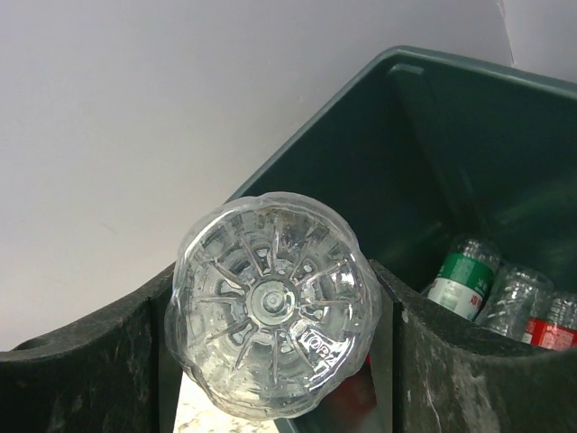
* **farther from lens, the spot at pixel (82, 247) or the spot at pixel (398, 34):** the spot at pixel (82, 247)
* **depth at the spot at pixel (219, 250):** 12.7 cm
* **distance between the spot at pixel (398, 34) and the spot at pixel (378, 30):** 2.4 cm
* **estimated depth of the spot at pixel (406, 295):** 10.3 cm
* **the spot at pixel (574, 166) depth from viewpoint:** 27.7 cm
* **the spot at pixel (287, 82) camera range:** 43.6 cm
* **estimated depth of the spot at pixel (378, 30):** 41.0 cm
